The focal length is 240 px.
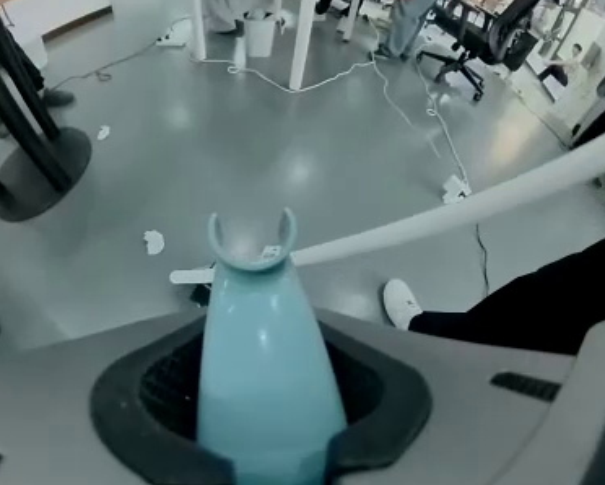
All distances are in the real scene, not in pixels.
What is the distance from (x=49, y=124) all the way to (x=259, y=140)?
1.11m

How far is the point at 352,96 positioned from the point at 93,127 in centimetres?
151.3

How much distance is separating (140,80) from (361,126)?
139.4 cm

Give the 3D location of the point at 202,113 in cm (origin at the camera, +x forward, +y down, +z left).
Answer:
(105.4, -64.9, 49.8)

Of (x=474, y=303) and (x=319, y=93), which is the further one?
(x=319, y=93)

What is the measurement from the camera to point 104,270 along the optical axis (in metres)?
0.67

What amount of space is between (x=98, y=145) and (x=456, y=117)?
2217mm

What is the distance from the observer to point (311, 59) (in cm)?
150.2

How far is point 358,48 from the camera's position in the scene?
69.33 inches

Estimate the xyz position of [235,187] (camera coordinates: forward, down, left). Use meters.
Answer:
(0.907, -0.208, 0.260)

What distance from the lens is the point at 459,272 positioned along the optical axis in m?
0.96

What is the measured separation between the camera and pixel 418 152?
122.2 cm

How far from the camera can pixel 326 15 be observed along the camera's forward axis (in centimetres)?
208.5

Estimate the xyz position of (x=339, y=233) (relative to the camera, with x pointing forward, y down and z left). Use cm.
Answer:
(91.5, -3.1, -13.4)

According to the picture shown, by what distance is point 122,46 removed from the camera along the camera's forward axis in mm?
1269

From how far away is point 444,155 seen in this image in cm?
126.2

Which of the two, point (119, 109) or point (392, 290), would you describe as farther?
point (119, 109)

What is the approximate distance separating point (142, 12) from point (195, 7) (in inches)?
73.85

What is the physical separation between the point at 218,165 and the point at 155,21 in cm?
226.8

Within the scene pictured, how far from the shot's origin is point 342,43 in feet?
5.76

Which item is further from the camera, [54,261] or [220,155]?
[220,155]
